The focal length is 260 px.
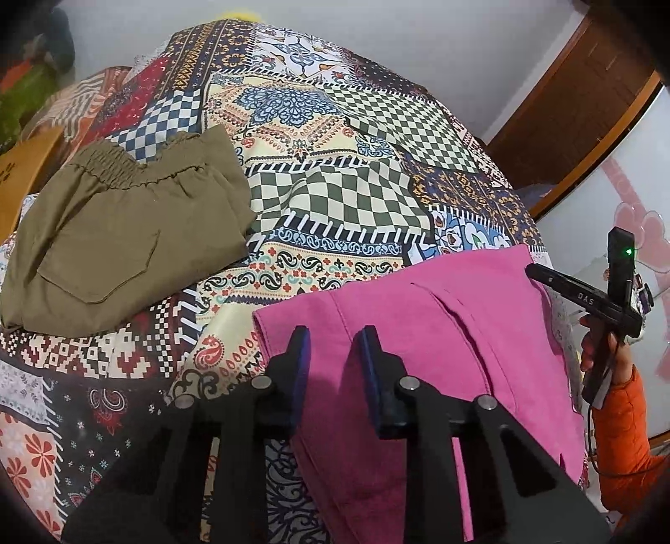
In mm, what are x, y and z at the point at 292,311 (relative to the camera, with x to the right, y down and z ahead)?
(-21, 20, 119)

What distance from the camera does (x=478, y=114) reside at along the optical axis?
5.203 feet

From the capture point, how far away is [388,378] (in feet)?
0.26

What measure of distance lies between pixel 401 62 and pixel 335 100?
4.250 ft

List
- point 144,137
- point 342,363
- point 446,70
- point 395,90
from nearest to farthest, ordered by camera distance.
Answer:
1. point 342,363
2. point 144,137
3. point 395,90
4. point 446,70

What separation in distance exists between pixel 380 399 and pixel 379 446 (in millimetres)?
38

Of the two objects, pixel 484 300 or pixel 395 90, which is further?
pixel 395 90

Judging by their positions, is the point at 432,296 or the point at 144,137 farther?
the point at 144,137

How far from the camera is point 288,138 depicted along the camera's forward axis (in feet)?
0.78

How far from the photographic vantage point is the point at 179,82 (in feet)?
0.79

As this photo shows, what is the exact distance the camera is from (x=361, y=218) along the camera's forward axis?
7.85 inches

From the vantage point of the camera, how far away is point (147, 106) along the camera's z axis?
0.738ft

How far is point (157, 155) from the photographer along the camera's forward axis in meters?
0.20

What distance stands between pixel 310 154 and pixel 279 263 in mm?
146

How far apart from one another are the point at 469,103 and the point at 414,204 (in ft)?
6.46

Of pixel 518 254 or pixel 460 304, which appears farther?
pixel 518 254

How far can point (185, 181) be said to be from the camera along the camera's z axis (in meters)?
0.18

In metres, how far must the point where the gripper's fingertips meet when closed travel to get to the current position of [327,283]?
0.04

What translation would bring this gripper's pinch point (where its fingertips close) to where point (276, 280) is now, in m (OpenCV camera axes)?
(-0.033, -0.029, 0.009)

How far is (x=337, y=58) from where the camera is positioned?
404mm

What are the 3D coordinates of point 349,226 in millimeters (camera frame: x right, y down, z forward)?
(10, -32, 189)

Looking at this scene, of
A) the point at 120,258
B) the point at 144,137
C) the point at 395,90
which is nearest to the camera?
the point at 120,258

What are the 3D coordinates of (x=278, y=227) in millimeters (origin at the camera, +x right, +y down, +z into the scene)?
(-35, -26, 152)

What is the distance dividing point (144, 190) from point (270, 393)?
206mm

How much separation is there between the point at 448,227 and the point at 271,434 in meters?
0.24

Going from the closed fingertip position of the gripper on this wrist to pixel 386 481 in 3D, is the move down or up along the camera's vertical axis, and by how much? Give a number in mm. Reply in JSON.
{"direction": "down", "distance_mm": 53}

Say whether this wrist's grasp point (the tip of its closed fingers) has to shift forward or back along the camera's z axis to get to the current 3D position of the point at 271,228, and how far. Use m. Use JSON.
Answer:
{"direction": "forward", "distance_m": 0.026}
